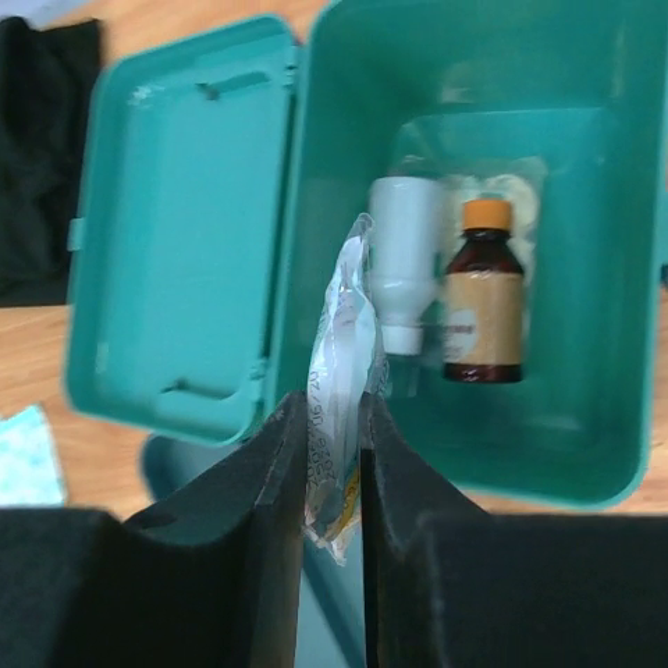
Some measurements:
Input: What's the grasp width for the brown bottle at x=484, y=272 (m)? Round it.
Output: 0.04 m
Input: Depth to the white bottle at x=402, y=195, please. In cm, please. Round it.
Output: 33 cm
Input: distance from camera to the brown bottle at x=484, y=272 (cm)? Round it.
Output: 32 cm
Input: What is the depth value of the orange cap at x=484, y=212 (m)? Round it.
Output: 0.32 m
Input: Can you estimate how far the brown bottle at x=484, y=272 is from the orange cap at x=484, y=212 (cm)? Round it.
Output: 3 cm
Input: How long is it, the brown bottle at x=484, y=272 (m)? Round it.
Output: 0.10 m
